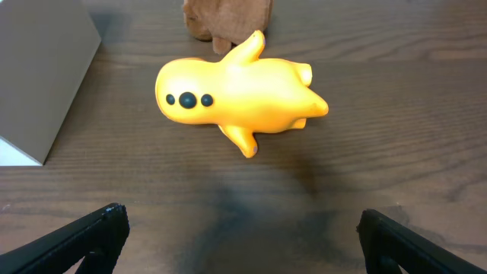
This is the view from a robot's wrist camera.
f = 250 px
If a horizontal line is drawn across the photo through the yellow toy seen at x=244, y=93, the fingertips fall below it.
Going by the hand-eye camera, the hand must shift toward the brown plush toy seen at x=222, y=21 up.
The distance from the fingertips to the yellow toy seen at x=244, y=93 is 117 millimetres.
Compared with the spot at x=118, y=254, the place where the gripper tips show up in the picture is higher.
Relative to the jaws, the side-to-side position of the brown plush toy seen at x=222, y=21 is 22 millimetres left.
